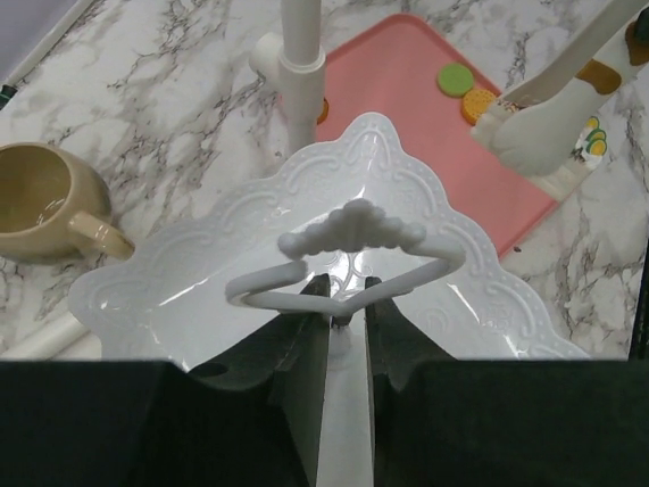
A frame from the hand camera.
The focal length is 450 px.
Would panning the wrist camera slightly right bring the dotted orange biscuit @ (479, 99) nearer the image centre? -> yes
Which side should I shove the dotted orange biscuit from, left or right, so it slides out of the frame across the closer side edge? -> left
